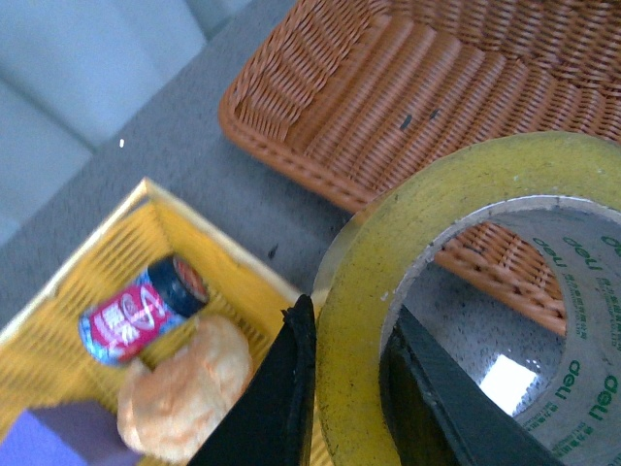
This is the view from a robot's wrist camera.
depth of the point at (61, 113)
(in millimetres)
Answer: 339mm.
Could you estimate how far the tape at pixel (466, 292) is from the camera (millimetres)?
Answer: 279mm.
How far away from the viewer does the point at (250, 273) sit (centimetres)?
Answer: 24.4cm.
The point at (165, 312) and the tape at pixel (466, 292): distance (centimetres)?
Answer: 21.1cm.
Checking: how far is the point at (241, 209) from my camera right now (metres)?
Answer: 0.332m.
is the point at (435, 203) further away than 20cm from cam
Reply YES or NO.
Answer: NO.
